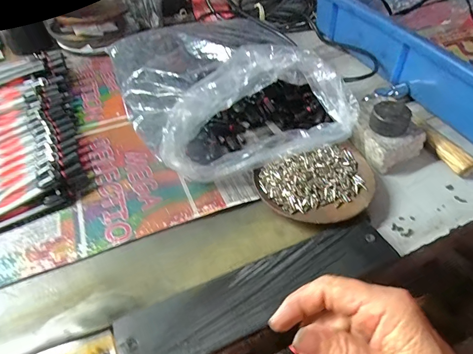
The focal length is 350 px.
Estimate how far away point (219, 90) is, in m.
0.387
